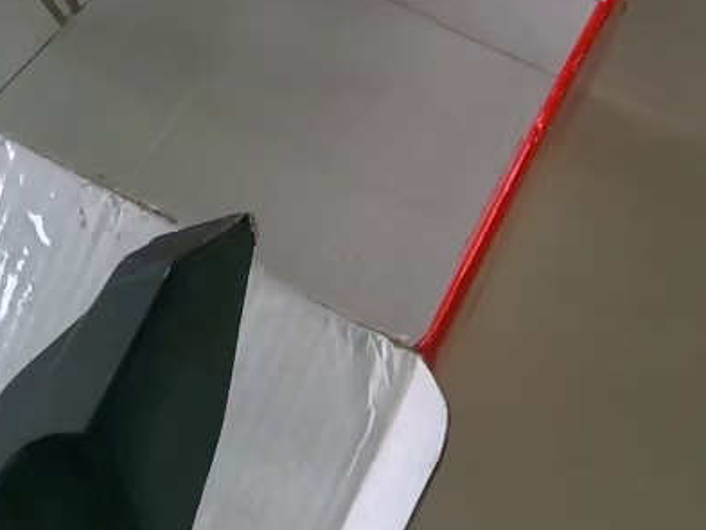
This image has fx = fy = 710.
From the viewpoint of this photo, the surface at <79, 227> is 6.1 in away.
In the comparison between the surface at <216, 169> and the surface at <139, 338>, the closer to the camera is the surface at <139, 338>.
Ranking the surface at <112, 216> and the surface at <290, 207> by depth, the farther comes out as the surface at <290, 207>.
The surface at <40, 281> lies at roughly 6.2 in from the camera.
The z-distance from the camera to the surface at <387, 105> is 10.3 in.
